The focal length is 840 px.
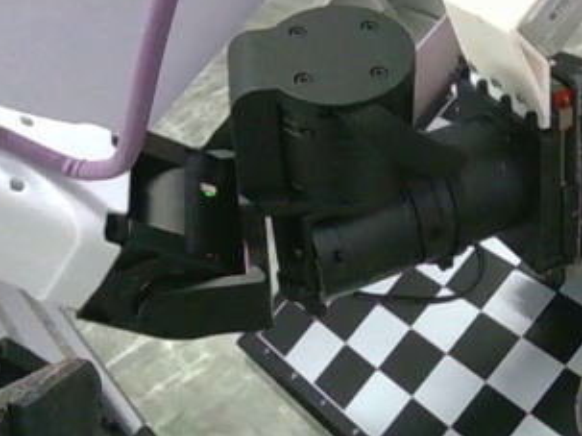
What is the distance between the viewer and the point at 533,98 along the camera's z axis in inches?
13.53

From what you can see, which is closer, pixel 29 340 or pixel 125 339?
pixel 125 339

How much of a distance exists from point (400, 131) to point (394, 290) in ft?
0.707

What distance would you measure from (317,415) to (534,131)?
22.8 cm

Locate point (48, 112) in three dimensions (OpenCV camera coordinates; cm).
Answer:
(-20.8, -9.0, 75.6)

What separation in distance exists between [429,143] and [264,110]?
70 millimetres

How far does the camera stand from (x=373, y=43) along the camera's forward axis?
1.023 feet

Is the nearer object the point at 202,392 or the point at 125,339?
the point at 202,392

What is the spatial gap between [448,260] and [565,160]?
0.069 metres

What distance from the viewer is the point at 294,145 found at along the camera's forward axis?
0.312 m

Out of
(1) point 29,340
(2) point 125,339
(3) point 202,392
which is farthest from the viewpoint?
(1) point 29,340

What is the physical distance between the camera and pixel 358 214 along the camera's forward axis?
0.340m

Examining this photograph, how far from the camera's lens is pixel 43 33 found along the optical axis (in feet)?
2.393

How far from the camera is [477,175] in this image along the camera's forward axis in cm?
35.7

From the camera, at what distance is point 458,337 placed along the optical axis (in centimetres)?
46.9

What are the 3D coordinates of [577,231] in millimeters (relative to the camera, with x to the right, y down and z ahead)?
(134, 6, 379)

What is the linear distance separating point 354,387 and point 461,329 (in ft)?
0.241

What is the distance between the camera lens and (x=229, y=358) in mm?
582

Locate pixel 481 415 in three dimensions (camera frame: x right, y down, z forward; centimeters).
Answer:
(10.3, 10.6, 43.4)

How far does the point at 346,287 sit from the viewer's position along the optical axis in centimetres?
35.7

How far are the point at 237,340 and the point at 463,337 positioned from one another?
6.58 inches

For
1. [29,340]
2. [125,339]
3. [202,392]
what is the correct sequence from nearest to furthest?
[202,392] < [125,339] < [29,340]
